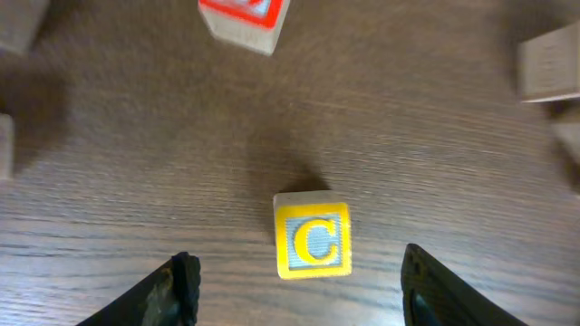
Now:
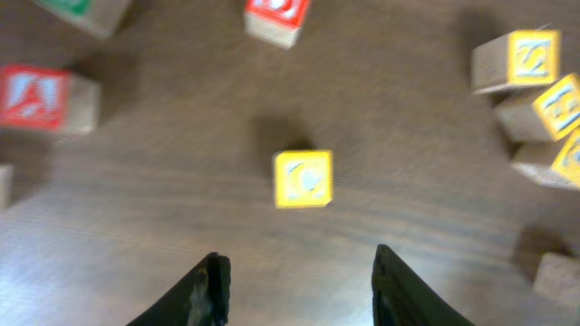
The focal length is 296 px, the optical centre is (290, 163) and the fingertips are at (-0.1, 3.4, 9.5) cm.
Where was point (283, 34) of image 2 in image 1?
[256, 37]
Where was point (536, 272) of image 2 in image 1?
out of view
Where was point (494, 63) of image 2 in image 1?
[554, 64]
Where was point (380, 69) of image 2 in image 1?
[393, 77]
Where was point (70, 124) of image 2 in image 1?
out of view
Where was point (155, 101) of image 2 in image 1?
[91, 135]
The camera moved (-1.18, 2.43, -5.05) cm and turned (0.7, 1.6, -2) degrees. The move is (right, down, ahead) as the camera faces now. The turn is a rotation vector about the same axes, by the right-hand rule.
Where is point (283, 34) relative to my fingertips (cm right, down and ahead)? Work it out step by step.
Match in image 1: (256, 37)
Lens distortion: small
Without the rotation = (256, 37) rotated by (-0.7, -1.6, 2) degrees = (252, 40)
Parallax in x = 252 - 283 = -31 px
Pixels from centre = 252 - 290 = -38 px
Depth = (focal length * move right - pixels from centre * move ahead) / parallax = (296 * (-1.18) - (-38) * (-5.05)) / (-31) = (-349.28 - 191.9) / (-31) = -541.18 / (-31) = 17.5 cm
Right of the camera = (x - centre x) * depth / focal length = (283 - 290) * 17.5 / 296 = -0.4 cm
Down from the camera = (y - centre y) * depth / focal length = (34 - 163) * 17.5 / 296 = -7.6 cm
From the fingertips = (right, down, depth) - fingertips = (-0.4, -7.6, 17.5) - (-0.1, 3.4, 9.5) = (-0.3, -11.0, 8.0) cm
Between the fingers? no
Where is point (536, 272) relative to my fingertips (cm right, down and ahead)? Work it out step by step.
Match in image 1: out of view, so can't triangulate
Estimated depth ~ 22.0 cm
Right of the camera ~ 18.6 cm
Down from the camera ~ 8.2 cm
From the fingertips = (right, down, depth) - fingertips = (18.6, 8.2, 22.0) - (-0.1, 3.4, 9.5) = (18.7, 4.8, 12.5) cm
Between the fingers? no
